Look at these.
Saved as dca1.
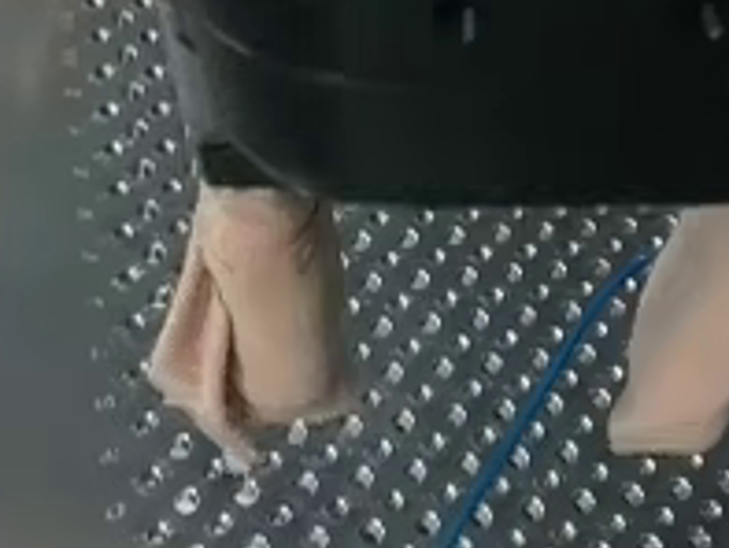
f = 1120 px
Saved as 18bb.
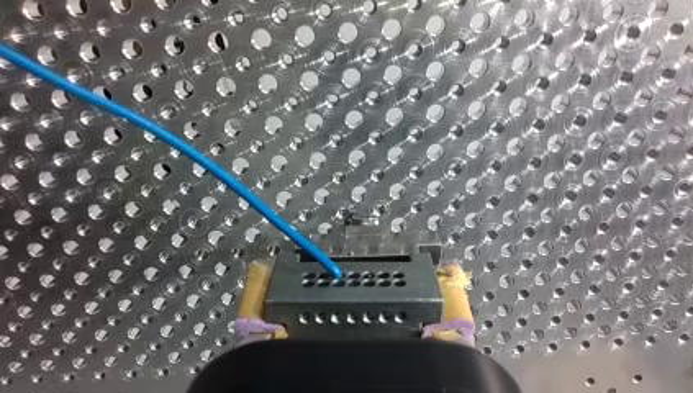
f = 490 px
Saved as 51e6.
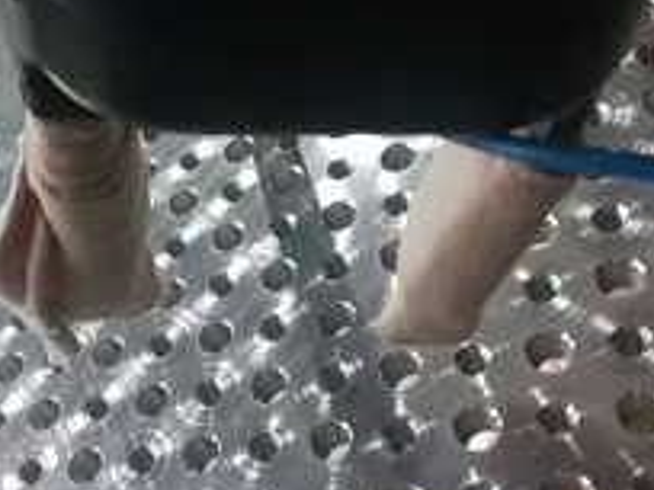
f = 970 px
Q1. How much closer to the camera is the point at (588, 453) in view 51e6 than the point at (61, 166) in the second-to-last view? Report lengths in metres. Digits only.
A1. 0.080

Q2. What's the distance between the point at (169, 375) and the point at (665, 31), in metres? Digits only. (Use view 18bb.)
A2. 0.330

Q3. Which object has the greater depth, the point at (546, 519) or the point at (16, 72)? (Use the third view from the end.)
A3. point at (16, 72)

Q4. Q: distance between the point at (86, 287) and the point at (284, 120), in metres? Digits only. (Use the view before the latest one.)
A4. 0.151

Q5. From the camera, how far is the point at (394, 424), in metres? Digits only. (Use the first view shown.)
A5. 0.409

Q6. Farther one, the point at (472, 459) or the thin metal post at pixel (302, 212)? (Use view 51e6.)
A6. thin metal post at pixel (302, 212)

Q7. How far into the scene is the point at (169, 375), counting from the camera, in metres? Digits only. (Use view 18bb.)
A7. 0.306

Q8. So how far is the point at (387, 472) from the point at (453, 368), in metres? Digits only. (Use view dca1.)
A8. 0.052

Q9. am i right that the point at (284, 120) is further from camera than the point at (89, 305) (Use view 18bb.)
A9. No

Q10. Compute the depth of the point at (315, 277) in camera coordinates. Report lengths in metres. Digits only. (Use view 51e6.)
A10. 0.216

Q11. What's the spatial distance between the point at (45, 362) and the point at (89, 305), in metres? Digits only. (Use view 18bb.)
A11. 0.056

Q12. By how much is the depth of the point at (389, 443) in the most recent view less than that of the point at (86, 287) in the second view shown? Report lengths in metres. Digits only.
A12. 0.094

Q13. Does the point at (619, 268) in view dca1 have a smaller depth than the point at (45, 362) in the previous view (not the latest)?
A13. No

